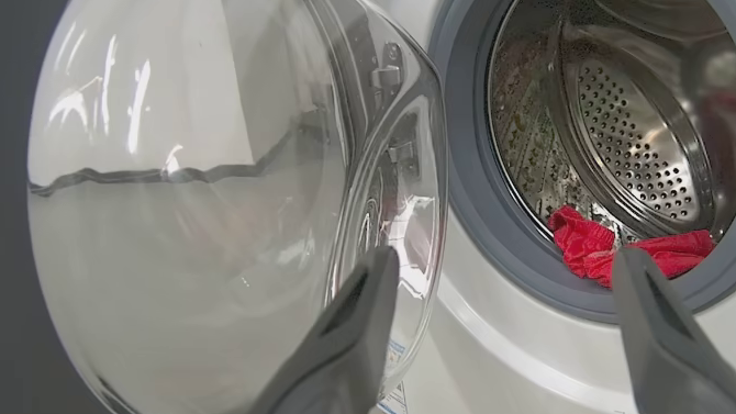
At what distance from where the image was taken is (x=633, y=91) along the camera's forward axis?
2.339 feet

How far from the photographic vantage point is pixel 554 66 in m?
0.789

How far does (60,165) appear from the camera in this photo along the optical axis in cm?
21.7

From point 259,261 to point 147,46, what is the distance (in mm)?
104

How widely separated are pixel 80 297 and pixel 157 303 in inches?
1.13

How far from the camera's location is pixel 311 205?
0.993ft

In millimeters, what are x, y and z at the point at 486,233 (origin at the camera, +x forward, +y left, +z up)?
(524, -114, -26)

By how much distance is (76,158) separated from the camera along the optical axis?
22.0 cm

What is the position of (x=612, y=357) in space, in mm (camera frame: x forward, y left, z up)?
(439, -210, -132)

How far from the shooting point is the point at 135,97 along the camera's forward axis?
0.235m

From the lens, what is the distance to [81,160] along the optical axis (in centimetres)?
22.1

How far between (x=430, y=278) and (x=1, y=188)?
0.804 feet

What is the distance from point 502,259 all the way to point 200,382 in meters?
0.320

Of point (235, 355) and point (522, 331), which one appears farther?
point (522, 331)

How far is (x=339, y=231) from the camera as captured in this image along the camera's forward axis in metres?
0.320

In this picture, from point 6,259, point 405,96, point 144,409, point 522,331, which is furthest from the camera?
point 522,331

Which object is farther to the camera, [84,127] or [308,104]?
[308,104]

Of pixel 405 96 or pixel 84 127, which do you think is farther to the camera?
pixel 405 96

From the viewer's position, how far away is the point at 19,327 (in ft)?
0.687

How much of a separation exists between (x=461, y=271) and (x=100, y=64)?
407 millimetres

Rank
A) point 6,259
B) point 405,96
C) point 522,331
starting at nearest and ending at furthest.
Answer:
1. point 6,259
2. point 405,96
3. point 522,331

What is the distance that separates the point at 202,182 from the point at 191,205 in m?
0.011

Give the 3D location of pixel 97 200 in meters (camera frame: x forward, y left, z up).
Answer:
(0.225, 0.098, 0.002)
